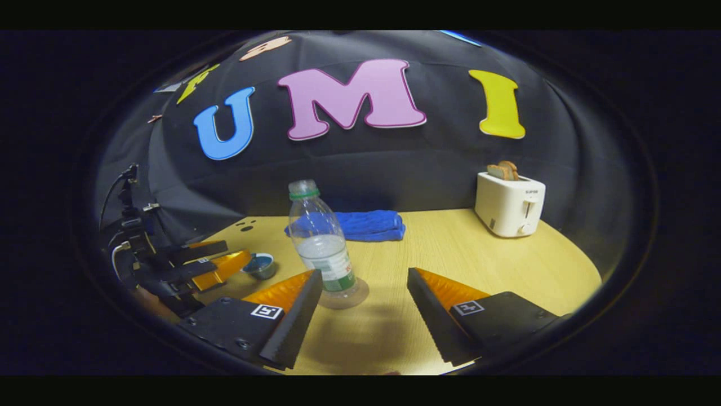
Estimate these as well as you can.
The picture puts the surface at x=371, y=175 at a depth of 47 cm.
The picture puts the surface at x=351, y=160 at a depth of 44 cm.
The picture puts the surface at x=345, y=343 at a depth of 16 cm.
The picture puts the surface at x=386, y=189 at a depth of 49 cm.
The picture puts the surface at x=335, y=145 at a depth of 41 cm.
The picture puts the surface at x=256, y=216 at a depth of 62 cm.
